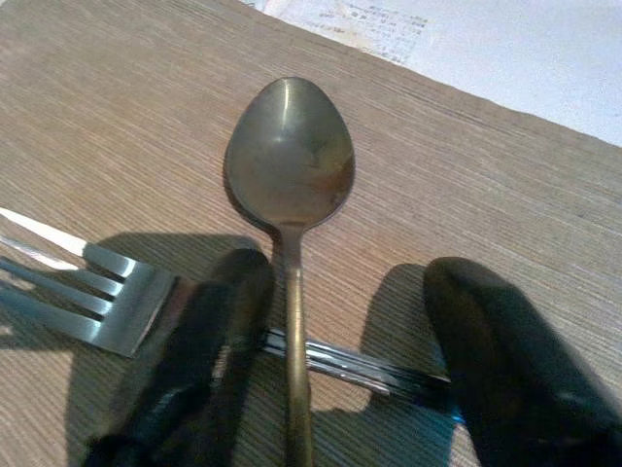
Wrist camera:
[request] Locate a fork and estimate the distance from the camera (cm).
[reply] (134,309), 10.9 centimeters
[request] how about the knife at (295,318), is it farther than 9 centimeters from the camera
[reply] This image doesn't seem to have a knife in it.
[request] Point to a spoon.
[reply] (289,151)
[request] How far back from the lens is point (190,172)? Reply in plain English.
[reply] Seen from the camera, point (190,172) lies at a depth of 13.7 centimeters.
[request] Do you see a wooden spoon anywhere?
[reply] no
